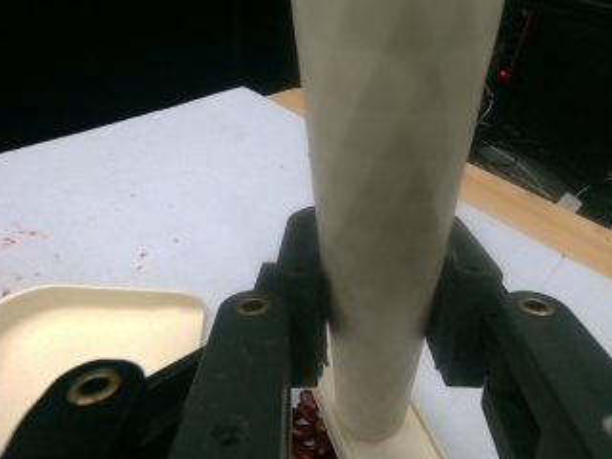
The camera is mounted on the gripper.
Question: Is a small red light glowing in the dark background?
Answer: Yes, a small red light is glowing at the upper right.

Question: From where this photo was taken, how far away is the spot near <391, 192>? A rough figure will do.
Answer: The depth is 6cm.

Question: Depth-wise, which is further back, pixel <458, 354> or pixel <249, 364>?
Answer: I think pixel <458, 354>.

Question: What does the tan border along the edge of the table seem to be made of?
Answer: Wood

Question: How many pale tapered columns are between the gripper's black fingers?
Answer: One

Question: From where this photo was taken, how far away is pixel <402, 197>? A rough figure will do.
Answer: Roughly 6cm from the viewpoint.

